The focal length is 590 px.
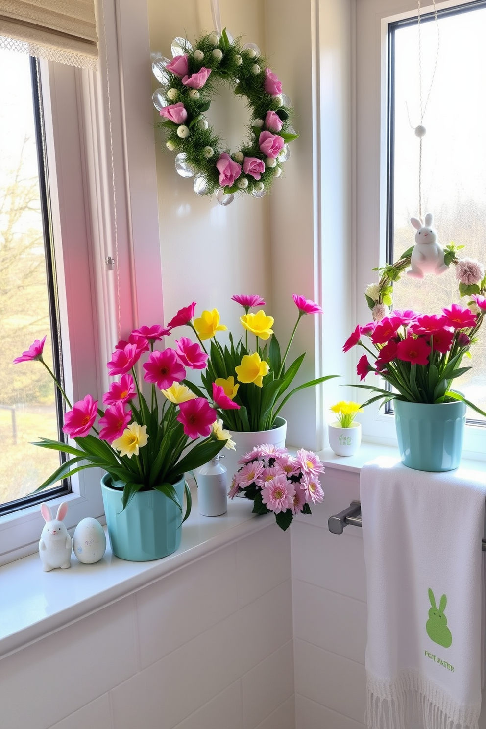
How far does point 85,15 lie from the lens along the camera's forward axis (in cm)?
102

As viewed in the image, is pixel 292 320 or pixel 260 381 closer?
pixel 260 381

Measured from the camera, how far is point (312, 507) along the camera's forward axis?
147 cm

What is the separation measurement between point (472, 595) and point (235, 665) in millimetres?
555

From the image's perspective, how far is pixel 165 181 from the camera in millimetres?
1255

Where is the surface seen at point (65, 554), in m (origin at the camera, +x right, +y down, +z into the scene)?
(-0.32, 0.34, 1.06)

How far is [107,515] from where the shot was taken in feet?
3.60

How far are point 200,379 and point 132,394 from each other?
15.1 inches

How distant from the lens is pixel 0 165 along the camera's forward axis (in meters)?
1.07

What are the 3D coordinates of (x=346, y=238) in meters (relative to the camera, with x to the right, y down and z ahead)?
(0.26, -0.32, 1.53)

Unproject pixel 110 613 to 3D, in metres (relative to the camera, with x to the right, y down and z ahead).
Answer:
(-0.24, 0.44, 1.06)

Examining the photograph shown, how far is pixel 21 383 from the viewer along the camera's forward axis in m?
1.13

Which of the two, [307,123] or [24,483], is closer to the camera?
[24,483]

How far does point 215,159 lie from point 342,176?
40cm

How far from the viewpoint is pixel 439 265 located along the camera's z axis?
3.96 feet

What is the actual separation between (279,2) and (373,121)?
1.15 ft

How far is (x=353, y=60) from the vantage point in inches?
58.1

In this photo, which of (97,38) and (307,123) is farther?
(307,123)

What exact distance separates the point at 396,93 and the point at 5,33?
92 centimetres

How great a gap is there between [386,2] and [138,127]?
713 millimetres

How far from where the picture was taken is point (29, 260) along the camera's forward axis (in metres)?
1.12
